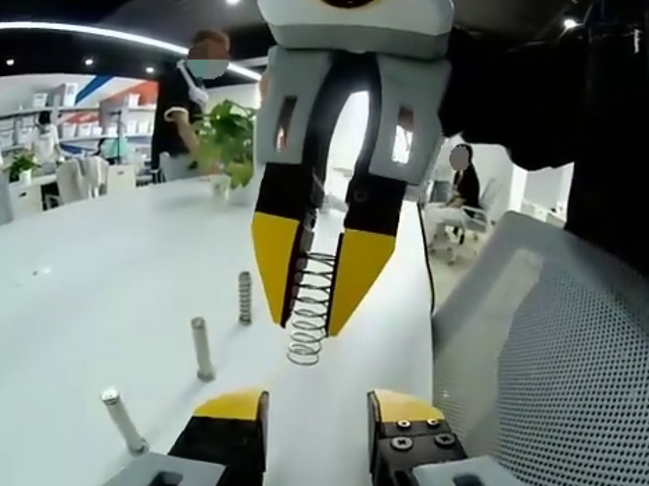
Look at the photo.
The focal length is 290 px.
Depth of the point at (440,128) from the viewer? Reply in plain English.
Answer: In camera coordinates, the point at (440,128) has a depth of 10.7 cm.
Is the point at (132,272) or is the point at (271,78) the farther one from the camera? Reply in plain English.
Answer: In terms of distance to the camera, between the point at (132,272) and the point at (271,78) the larger belongs to the point at (132,272).
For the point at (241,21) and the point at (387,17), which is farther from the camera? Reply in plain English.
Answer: Between the point at (241,21) and the point at (387,17), the greater distance from the camera belongs to the point at (241,21).
